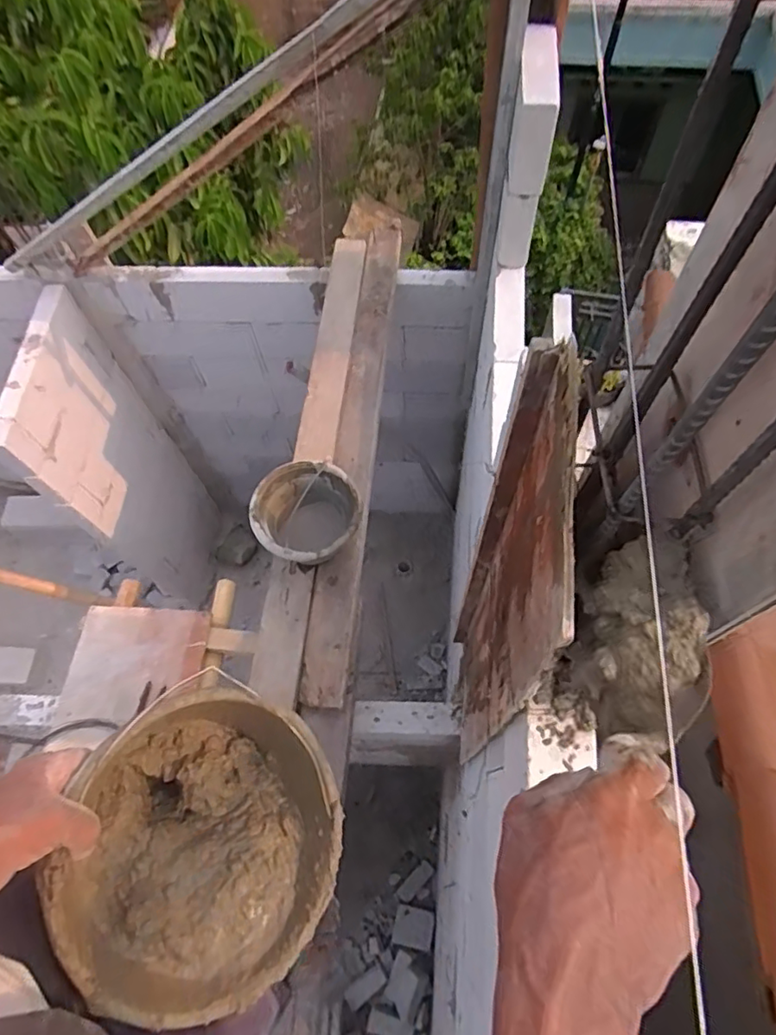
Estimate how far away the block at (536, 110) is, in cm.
127.4
